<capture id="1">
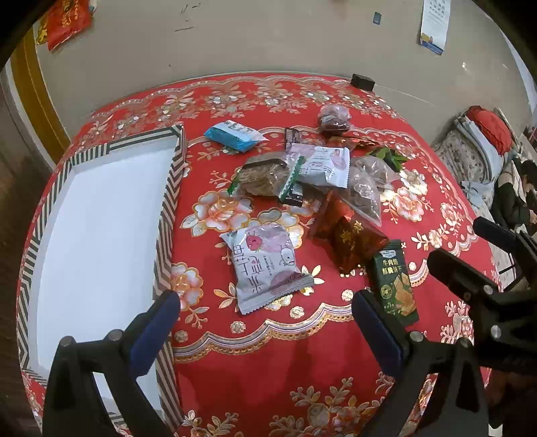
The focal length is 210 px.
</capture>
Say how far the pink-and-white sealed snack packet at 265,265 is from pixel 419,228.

21.6 centimetres.

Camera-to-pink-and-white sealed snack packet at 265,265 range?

16.6 centimetres.

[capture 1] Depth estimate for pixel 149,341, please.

6.6 centimetres.

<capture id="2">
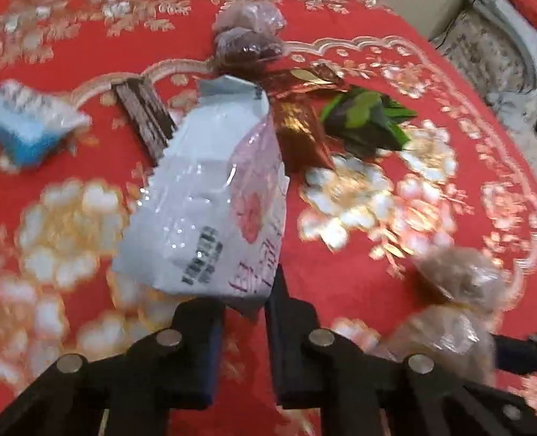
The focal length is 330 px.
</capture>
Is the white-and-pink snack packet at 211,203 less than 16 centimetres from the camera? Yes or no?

Yes.

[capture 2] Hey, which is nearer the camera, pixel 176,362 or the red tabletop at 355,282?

Pixel 176,362.

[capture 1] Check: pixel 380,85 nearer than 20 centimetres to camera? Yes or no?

No.

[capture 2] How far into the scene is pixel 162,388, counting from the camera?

6.3 centimetres.

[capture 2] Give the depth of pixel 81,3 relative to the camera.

22.0 centimetres.

